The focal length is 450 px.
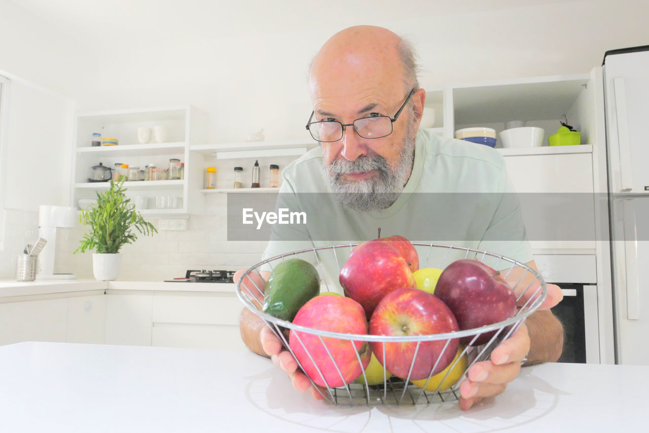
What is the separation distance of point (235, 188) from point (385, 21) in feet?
5.36

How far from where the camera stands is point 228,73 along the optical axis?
3.53 m

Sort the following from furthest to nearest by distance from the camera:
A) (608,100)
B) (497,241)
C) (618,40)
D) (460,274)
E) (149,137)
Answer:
(149,137), (618,40), (608,100), (497,241), (460,274)

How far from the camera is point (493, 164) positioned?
4.11 feet

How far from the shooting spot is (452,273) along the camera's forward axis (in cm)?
47

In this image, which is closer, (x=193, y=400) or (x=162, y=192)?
(x=193, y=400)

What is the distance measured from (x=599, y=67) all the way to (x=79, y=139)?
366 centimetres

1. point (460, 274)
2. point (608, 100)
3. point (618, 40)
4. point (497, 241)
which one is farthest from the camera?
point (618, 40)

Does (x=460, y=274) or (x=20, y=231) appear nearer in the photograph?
(x=460, y=274)

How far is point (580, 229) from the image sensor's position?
7.79 feet

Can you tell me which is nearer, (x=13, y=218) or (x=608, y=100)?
(x=608, y=100)

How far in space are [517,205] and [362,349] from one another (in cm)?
93

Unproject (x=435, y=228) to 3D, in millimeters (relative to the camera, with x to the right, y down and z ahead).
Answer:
(308, 33, 1252)

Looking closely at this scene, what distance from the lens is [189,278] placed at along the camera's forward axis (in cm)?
300

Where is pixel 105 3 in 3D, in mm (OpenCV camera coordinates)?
(-1475, -1434, 3031)

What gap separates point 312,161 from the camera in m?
1.36

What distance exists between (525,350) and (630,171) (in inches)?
88.9

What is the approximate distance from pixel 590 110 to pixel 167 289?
2.58 metres

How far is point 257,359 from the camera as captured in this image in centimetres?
72

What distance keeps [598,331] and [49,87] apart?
3.87 metres

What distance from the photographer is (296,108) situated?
3354 mm

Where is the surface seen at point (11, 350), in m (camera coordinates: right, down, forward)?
(-0.51, 0.22, 0.73)

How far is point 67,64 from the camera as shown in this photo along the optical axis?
3498 mm
